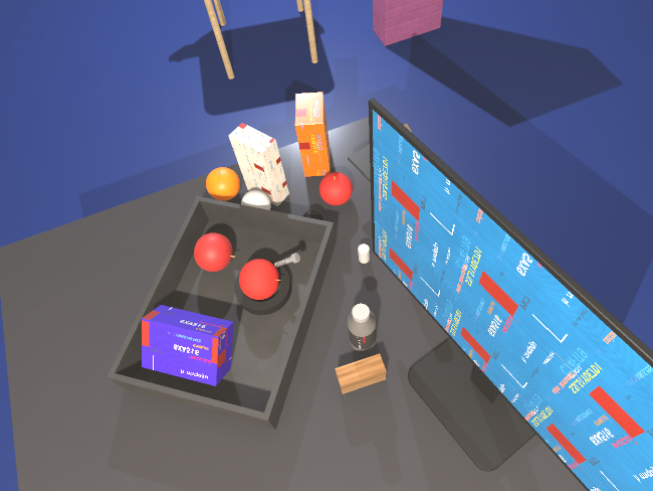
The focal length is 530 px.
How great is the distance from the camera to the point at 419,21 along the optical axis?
2358mm

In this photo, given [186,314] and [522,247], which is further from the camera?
[186,314]

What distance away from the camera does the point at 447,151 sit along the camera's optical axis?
205.4cm

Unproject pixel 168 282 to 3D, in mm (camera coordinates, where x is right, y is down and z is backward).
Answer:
(-313, 73, -1056)

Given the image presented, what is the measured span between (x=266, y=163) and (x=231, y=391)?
0.45 metres

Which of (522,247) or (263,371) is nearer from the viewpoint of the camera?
(522,247)

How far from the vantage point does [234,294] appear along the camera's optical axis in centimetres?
107.6

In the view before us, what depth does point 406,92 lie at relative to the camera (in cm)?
224.1

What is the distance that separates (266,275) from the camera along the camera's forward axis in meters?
1.01

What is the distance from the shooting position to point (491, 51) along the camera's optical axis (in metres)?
2.33

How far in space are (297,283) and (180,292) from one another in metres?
0.24

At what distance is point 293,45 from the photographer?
2.45 metres

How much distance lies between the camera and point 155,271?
112.5cm

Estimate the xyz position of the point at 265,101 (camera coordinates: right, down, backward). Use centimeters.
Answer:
(-26.0, -61.8, -228.2)

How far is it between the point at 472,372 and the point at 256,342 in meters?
0.41

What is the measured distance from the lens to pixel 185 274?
1111 millimetres

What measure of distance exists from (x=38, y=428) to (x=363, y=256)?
0.68m

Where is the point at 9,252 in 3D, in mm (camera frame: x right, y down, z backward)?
(-692, 15, -1183)

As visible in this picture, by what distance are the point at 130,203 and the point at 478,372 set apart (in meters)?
0.84

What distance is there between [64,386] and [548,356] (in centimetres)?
86.3
